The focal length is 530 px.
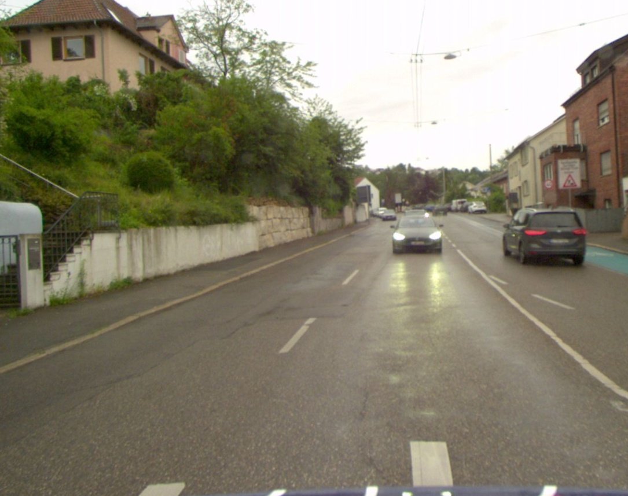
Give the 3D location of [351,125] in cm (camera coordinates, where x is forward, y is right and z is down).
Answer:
(4656, 360, -1102)

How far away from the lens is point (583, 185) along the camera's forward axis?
3116 cm

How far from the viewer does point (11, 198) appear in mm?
12372

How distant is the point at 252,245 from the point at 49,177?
10006mm

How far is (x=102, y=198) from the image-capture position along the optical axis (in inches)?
513

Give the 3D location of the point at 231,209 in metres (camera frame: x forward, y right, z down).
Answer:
(21.26, -3.09, -1.55)

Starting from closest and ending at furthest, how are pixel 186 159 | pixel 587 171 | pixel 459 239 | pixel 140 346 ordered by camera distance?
pixel 140 346 → pixel 186 159 → pixel 459 239 → pixel 587 171

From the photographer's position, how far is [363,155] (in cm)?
4988

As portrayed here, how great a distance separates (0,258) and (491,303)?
9.85 m

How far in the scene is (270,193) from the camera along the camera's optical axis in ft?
98.0

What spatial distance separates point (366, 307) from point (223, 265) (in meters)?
10.3

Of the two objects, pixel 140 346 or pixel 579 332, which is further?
pixel 140 346

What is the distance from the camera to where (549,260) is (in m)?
13.1

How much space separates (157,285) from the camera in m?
14.8

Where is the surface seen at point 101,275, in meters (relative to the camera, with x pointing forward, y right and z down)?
(12.94, -4.82, 0.61)

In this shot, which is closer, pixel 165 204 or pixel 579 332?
pixel 579 332

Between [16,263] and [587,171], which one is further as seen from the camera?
[587,171]

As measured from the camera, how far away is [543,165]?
3465 cm

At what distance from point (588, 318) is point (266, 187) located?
22639mm

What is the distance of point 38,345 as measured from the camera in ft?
28.1

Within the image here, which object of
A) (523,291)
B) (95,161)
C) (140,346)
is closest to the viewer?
(140,346)

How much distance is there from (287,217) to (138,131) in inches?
412

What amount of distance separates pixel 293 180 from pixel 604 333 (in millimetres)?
28592
